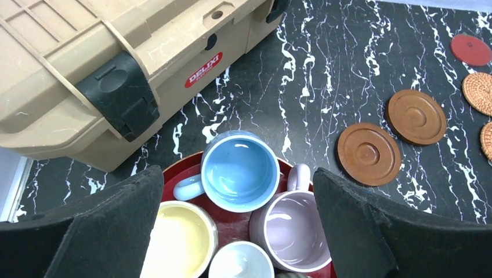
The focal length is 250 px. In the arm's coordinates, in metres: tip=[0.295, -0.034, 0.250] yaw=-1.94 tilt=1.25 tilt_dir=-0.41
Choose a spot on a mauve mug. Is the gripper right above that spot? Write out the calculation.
Mauve mug: at (286, 228)
Where the gripper would land: (225, 203)
Offset right in the picture ≈ 0.090 m
Offset up in the picture ≈ -0.025 m
Picture right, in the arm's axes = (cos(yaw), sin(yaw)) = (cos(-1.94), sin(-1.94)) = (-0.361, -0.933)
Picture up, in the arm's axes = (-sin(yaw), cos(yaw)) = (0.933, -0.361)
Move = offset right * picture right + offset up * picture up = 0.090 * (-0.361, -0.933) + (-0.025) * (0.933, -0.361) = (-0.056, -0.075) m
Goal = tip + move = (0.295, -0.034) + (-0.056, -0.075) = (0.239, -0.109) m
Length of the move = sqrt((-0.056)^2 + (-0.075)^2) = 0.094 m
Lined up (within 0.02 m)? 0.094 >= 0.02, so no
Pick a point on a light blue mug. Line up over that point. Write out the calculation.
Light blue mug: at (238, 178)
Where the gripper would land: (225, 203)
Offset right in the picture ≈ 0.020 m
Offset up in the picture ≈ 0.042 m
Picture right, in the arm's axes = (cos(yaw), sin(yaw)) = (cos(-1.94), sin(-1.94)) = (-0.361, -0.933)
Picture up, in the arm's axes = (-sin(yaw), cos(yaw)) = (0.933, -0.361)
Move = offset right * picture right + offset up * picture up = 0.020 * (-0.361, -0.933) + 0.042 * (0.933, -0.361) = (0.032, -0.034) m
Goal = tip + move = (0.295, -0.034) + (0.032, -0.034) = (0.327, -0.068) m
Length of the move = sqrt(0.032^2 + (-0.034)^2) = 0.047 m
Lined up already (within 0.02 m)? 0.047 >= 0.02, so no
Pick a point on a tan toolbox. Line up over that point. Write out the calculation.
Tan toolbox: at (108, 61)
Where the gripper would land: (225, 203)
Offset right in the picture ≈ -0.105 m
Offset up in the picture ≈ 0.099 m
Picture right, in the arm's axes = (cos(yaw), sin(yaw)) = (cos(-1.94), sin(-1.94)) = (-0.361, -0.933)
Picture up, in the arm's axes = (-sin(yaw), cos(yaw)) = (0.933, -0.361)
Move = offset right * picture right + offset up * picture up = -0.105 * (-0.361, -0.933) + 0.099 * (0.933, -0.361) = (0.130, 0.062) m
Goal = tip + move = (0.295, -0.034) + (0.130, 0.062) = (0.425, 0.028) m
Length of the move = sqrt(0.130^2 + 0.062^2) = 0.144 m
Lined up already (within 0.02 m)? 0.144 >= 0.02, so no
